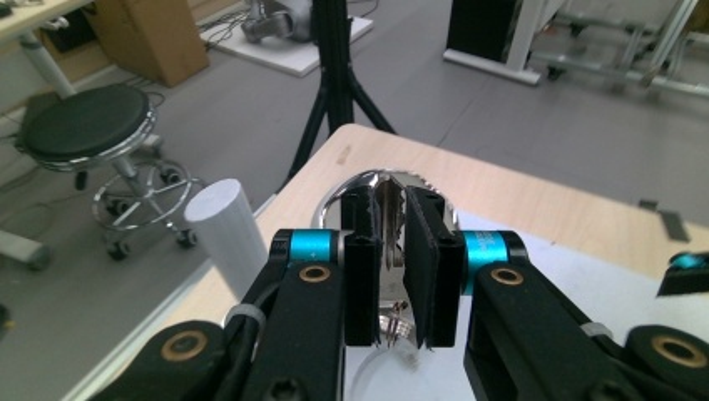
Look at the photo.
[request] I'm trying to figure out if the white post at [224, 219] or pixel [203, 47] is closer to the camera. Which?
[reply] white post at [224, 219]
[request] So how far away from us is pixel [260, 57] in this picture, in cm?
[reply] 201.4
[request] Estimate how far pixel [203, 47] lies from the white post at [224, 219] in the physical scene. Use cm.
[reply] 220.4
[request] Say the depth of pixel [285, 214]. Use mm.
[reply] 468
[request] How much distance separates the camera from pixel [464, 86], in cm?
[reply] 179.0
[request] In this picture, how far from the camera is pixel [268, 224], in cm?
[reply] 45.9
